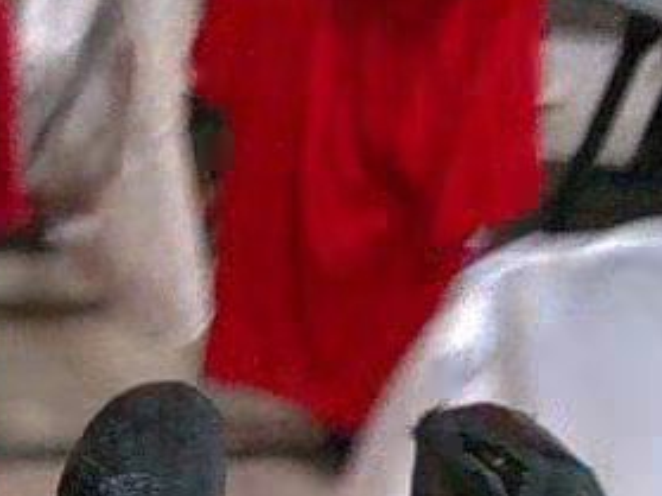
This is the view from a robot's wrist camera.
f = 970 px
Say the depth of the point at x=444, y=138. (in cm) 97.6 centimetres
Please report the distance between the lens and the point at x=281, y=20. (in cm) 102.7 centimetres
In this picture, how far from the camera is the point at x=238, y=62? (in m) 1.060 metres
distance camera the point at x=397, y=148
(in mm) 1000 millimetres
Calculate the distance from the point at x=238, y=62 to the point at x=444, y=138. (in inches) 9.7 inches
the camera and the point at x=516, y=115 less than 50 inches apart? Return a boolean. true
